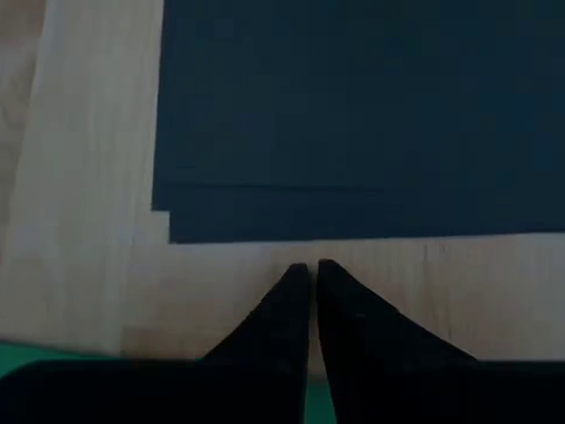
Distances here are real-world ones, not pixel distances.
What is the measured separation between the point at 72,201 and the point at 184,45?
0.062 m

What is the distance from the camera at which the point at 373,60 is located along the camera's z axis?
0.118 m

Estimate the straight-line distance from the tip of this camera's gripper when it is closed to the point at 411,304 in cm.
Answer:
3.1

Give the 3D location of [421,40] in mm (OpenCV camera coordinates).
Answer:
(43, -53, 118)

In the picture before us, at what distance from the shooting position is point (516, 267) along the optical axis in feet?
0.359

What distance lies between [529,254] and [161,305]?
0.107 meters

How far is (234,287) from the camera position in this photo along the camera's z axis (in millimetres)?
113

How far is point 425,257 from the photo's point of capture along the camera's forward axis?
0.111 metres

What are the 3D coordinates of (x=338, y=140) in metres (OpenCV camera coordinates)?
(0.017, -0.021, 0.116)

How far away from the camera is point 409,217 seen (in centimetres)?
11.2

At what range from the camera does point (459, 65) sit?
0.383 ft

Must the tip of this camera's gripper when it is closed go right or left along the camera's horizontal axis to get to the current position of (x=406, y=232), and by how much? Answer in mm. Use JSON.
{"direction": "right", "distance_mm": 29}

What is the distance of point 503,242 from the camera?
11.0 centimetres

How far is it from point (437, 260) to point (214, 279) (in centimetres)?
6.5

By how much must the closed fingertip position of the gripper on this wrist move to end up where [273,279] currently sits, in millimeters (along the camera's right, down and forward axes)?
(-10, 1, 3)

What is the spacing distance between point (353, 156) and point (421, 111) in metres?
0.025

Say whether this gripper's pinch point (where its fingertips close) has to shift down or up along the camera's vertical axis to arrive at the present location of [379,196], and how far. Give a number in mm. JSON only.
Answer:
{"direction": "up", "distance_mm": 24}

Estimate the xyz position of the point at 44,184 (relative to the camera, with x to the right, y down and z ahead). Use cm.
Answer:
(-7.7, -0.9, 12.0)

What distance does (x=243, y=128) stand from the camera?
11.8 cm

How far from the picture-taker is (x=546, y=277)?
109 millimetres

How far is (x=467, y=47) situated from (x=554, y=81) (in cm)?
2.7

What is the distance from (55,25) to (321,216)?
111 mm
